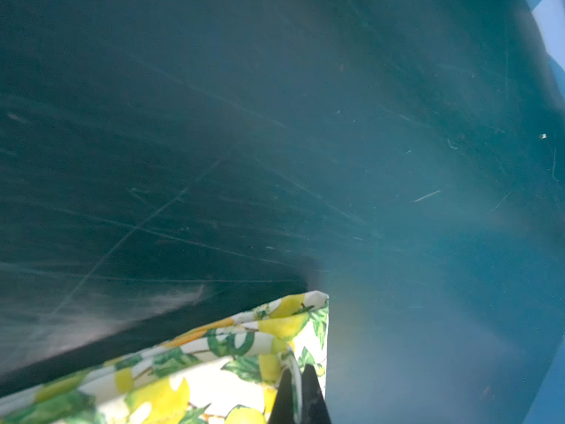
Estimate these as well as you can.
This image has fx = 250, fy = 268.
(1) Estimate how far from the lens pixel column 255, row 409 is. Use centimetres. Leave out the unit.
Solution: 9.9
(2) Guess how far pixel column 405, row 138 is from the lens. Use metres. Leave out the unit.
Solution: 0.136
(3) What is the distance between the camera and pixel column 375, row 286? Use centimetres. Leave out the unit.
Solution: 15.1
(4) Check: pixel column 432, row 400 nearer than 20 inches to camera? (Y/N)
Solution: Y
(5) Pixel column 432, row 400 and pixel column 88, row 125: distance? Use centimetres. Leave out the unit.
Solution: 31.7
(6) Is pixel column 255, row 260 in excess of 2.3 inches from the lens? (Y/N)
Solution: Y
